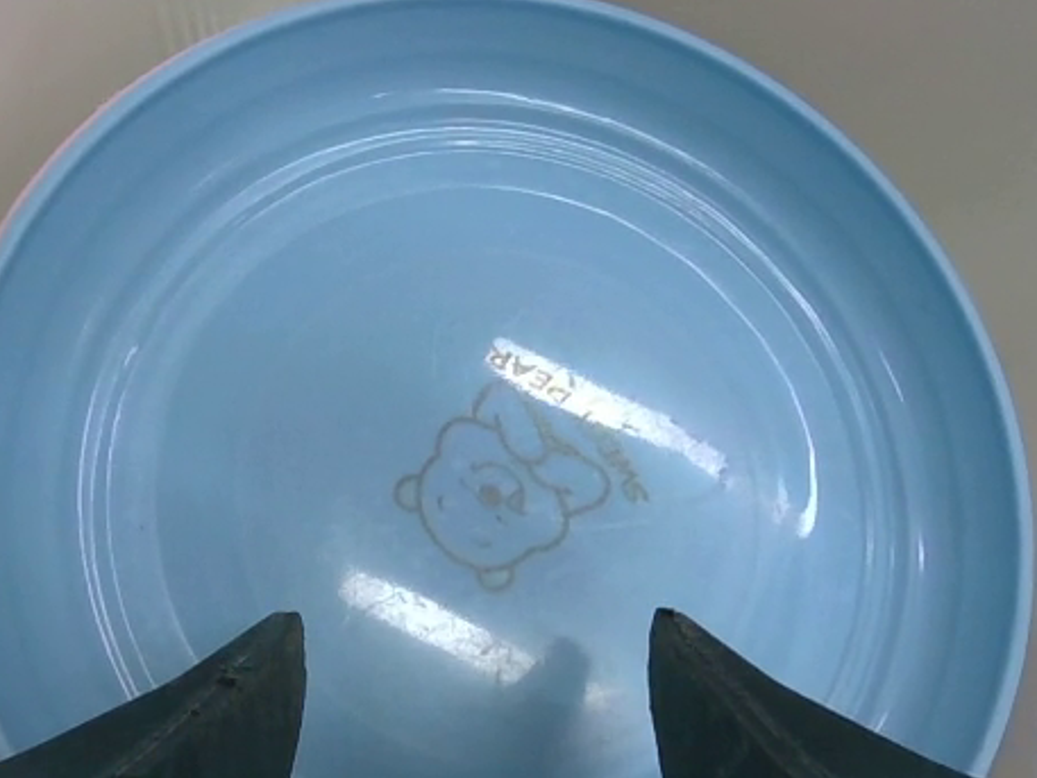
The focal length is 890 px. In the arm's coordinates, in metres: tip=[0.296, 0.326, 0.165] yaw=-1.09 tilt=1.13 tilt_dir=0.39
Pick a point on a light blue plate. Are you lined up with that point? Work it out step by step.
Light blue plate: at (470, 327)
Going straight down, the gripper lands at: (456, 649)
Offset right in the image ≈ 0.002 m
Offset up in the image ≈ 0.065 m
Image right, in the arm's axes = (cos(yaw), sin(yaw)) = (cos(-1.09), sin(-1.09)) = (0.462, -0.887)
Image up, in the arm's axes = (-sin(yaw), cos(yaw)) = (0.887, 0.462)
Move = offset right * image right + offset up * image up = 0.002 * (0.462, -0.887) + 0.065 * (0.887, 0.462) = (0.059, 0.028) m
Goal = tip + move = (0.296, 0.326) + (0.059, 0.028) = (0.355, 0.354) m
Length of the move = sqrt(0.059^2 + 0.028^2) = 0.065 m
Lined up (within 0.02 m)? 0.065 >= 0.02, so no
